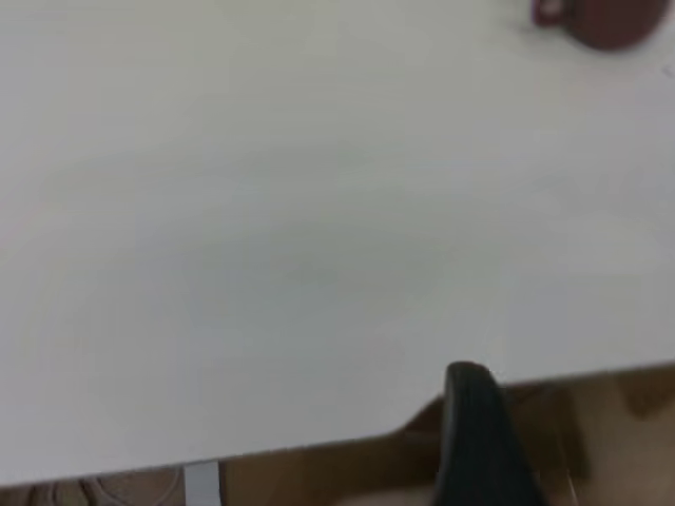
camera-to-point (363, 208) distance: 52.5 centimeters
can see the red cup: Yes
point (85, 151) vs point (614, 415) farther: Point (614, 415)
